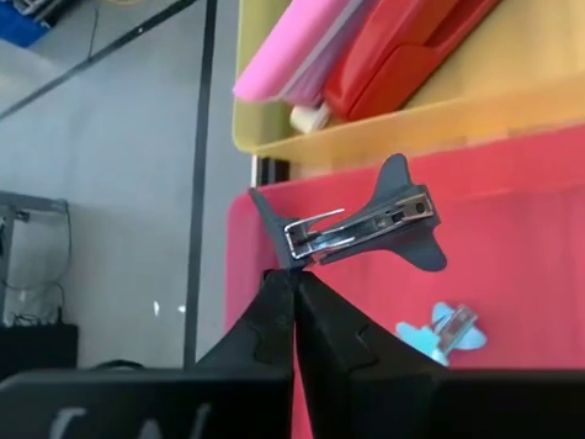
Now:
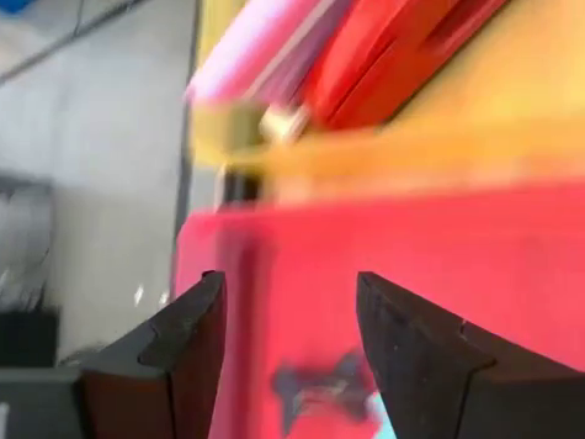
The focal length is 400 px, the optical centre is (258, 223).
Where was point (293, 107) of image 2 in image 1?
[316, 105]
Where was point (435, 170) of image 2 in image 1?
[440, 149]
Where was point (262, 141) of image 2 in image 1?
[291, 134]
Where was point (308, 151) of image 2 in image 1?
[336, 131]
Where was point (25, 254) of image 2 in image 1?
[43, 272]
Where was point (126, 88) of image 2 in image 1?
[138, 108]
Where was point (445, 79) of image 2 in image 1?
[445, 73]
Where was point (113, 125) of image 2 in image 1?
[127, 143]
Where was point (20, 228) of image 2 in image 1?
[38, 247]
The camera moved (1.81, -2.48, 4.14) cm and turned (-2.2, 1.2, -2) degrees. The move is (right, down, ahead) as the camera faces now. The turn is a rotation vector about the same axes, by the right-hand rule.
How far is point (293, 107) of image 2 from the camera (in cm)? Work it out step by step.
Same point in image 1: (316, 105)
Lens distortion: small
Corrected for the turn = (316, 105) rotated by (2.2, -1.2, 2) degrees = (313, 90)
Disparity in x = 313 - 293 = 20 px
Pixels from centre = 313 - 258 = 55 px
Depth = (focal length * move right - pixels from centre * move ahead) / disparity = (400 * 1.81 - 55 * 4.14) / 20 = (724 - 227.7) / 20 = 496.3 / 20 = 24.8 cm
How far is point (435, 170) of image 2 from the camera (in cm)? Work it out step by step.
Same point in image 1: (440, 149)
Lens distortion: small
Corrected for the turn = (440, 149) rotated by (2.2, -1.2, 2) degrees = (434, 140)
Disparity in y = 140 - 170 = -30 px
Pixels from centre = 140 - 223 = -83 px
Depth = (focal length * move down - pixels from centre * move ahead) / disparity = (400 * (-2.48) - (-83) * 4.14) / (-30) = (-992 - (-343.62)) / (-30) = -648.38 / (-30) = 21.6 cm
